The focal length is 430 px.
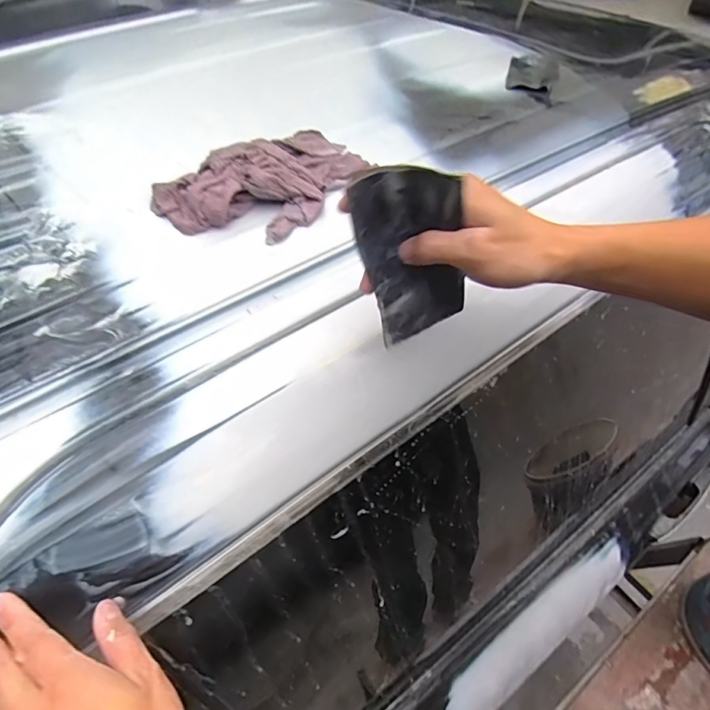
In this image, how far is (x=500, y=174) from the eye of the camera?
55.4 cm

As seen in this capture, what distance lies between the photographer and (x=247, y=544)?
350 millimetres

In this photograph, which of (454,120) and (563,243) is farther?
(454,120)

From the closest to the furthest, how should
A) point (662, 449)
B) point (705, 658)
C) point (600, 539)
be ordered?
1. point (600, 539)
2. point (662, 449)
3. point (705, 658)

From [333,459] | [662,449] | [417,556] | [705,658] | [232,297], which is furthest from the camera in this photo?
[705,658]

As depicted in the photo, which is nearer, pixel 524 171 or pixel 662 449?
pixel 524 171

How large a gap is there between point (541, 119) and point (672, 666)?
125.5 cm

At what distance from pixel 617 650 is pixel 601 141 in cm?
117.9

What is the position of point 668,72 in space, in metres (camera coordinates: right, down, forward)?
(0.553, -0.499, 0.760)

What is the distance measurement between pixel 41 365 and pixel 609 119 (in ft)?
2.596

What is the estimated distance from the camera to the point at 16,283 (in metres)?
0.421

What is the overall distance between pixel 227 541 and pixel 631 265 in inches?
14.10

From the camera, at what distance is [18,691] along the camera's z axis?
0.246m

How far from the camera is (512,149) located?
1.911 feet

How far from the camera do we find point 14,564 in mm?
286

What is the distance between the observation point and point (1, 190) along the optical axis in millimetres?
516

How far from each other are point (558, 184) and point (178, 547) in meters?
0.587

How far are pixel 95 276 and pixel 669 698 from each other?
1.429 m

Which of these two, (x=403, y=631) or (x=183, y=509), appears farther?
(x=403, y=631)

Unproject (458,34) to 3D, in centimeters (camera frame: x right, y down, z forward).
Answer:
(21.9, -67.8, 91.2)

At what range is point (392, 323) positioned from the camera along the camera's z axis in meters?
0.335

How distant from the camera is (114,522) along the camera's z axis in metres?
0.306

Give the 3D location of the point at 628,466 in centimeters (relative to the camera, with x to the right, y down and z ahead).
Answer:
(50.8, 20.7, 80.1)
